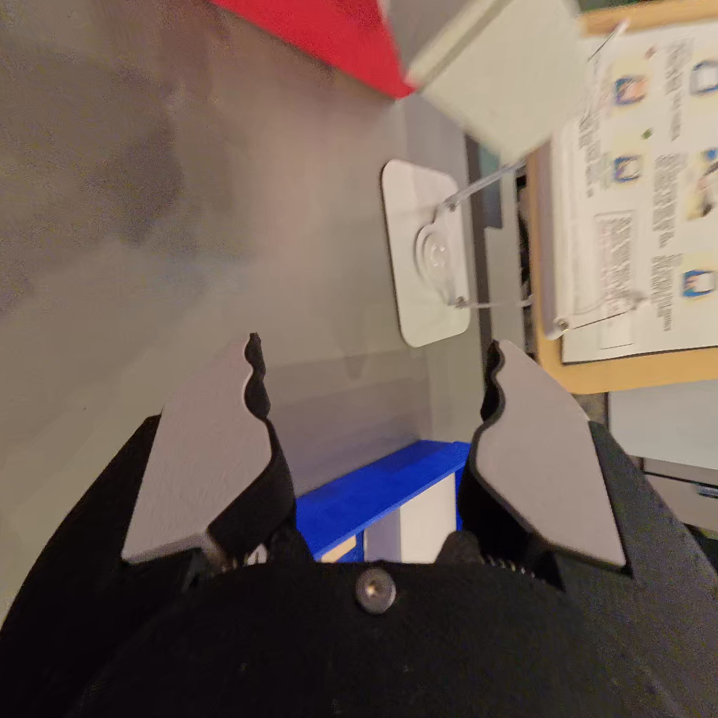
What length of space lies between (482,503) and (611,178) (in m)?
0.37

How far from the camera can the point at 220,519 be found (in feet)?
0.21

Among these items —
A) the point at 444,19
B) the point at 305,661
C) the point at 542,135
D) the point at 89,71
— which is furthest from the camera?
the point at 89,71

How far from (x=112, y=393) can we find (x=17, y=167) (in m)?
0.14

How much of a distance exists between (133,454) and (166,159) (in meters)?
0.25

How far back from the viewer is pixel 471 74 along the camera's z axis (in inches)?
5.12

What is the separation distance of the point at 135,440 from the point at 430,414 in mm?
418

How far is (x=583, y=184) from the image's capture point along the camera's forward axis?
0.978ft

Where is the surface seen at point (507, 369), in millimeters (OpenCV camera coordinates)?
(47, 3, 102)

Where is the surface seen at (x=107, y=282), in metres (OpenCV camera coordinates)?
(-0.162, -0.049, 0.226)

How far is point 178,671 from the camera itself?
4.2cm

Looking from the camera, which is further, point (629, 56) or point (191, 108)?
point (629, 56)

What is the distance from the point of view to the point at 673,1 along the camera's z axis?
27.7 centimetres

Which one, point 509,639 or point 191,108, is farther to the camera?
point 191,108

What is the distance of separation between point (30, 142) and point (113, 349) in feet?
0.41

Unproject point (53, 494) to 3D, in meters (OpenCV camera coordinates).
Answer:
(-0.182, 0.081, 0.209)

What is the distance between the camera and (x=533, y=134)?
0.17 meters

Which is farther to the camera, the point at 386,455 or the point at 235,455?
the point at 386,455

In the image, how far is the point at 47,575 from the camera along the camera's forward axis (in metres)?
0.06

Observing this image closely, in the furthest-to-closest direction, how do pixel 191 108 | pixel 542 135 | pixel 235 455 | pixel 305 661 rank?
pixel 191 108 → pixel 542 135 → pixel 235 455 → pixel 305 661

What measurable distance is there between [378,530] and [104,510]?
34.1cm

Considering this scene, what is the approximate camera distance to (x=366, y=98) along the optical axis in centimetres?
37.3

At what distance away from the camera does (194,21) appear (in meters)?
0.26
